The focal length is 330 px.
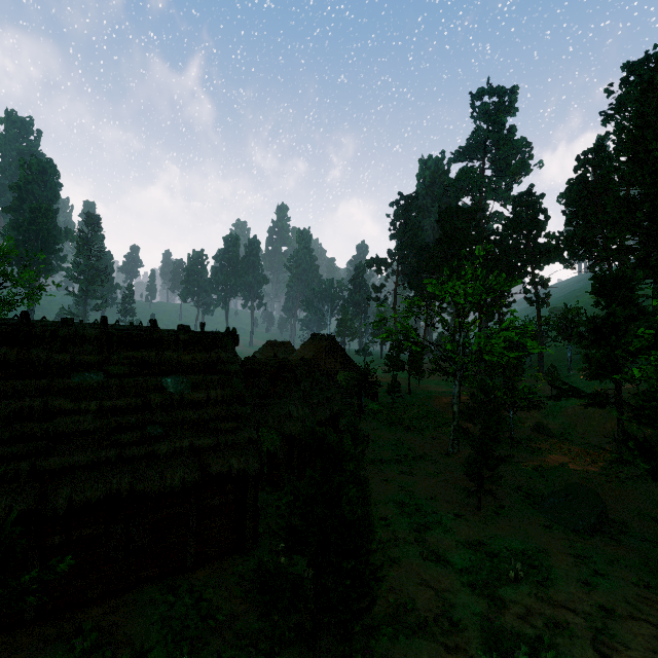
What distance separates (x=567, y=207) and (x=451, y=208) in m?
17.4

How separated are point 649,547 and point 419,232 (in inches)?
2379

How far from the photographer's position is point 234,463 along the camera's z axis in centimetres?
1147

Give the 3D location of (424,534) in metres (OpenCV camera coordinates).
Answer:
(4.11, 8.87, 14.23)

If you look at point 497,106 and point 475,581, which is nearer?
point 475,581

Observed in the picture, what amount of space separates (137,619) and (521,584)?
12.3 m

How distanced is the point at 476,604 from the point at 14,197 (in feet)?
363

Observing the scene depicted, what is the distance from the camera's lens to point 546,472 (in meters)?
20.2

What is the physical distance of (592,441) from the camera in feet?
93.4

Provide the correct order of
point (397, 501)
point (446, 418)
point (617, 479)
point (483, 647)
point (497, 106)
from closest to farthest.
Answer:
point (483, 647), point (397, 501), point (617, 479), point (446, 418), point (497, 106)

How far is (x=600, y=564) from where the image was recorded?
41.8ft

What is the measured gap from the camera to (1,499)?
321 inches

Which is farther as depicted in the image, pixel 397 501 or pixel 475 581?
pixel 397 501

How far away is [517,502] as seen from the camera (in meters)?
17.5

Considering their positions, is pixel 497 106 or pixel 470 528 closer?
pixel 470 528

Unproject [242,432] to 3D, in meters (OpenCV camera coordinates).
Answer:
(-3.22, 3.83, 12.21)

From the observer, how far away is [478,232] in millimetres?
58250

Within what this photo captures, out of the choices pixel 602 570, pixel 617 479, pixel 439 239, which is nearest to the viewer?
pixel 602 570

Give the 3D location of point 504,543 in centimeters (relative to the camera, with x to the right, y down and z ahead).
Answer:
(737, 901, 1383)

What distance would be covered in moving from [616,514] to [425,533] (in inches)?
410

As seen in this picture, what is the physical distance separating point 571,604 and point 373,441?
1561 centimetres

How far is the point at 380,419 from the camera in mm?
30859

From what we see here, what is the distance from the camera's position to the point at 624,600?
1093 cm
